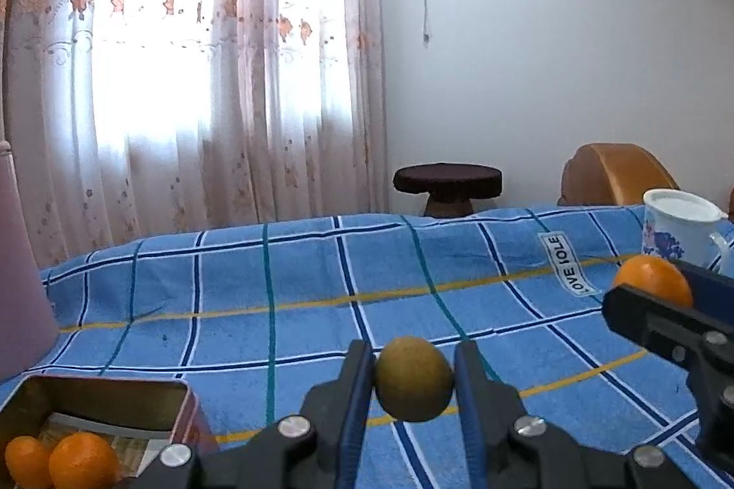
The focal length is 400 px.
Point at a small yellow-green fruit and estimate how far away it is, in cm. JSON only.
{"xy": [411, 371], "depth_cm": 11.3}
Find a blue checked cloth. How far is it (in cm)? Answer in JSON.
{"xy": [253, 316], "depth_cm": 34.3}
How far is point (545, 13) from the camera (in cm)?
205.3
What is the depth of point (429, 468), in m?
0.193
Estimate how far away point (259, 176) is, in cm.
146.5
